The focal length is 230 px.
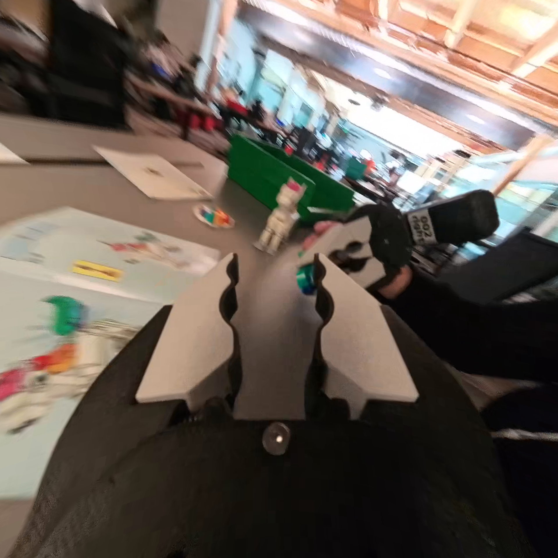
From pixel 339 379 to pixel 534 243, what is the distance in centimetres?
110.1

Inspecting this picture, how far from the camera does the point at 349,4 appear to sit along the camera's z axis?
4.57 metres

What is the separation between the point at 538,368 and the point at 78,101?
239.9cm

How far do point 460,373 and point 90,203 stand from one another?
554 millimetres

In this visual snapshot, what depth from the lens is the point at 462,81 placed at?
4.17 meters

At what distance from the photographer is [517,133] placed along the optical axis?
447.2 cm

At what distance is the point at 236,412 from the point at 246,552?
0.465 feet

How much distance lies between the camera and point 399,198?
4.31 m

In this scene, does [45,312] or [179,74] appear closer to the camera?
[45,312]

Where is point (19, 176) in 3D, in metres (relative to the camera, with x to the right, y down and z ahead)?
(-0.297, -0.117, 0.268)

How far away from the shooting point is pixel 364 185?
3.75 metres

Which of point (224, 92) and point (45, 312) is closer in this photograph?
point (45, 312)

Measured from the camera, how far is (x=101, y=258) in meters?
0.20

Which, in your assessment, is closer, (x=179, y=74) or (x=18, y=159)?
(x=18, y=159)

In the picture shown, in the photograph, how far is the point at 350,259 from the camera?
0.864ft

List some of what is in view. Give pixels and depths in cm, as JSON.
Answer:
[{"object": "pale blue instruction booklet", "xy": [90, 271], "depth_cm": 19.2}]

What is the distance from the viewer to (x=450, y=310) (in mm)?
350

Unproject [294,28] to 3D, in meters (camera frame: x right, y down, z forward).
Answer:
(0.330, -5.224, 4.884)
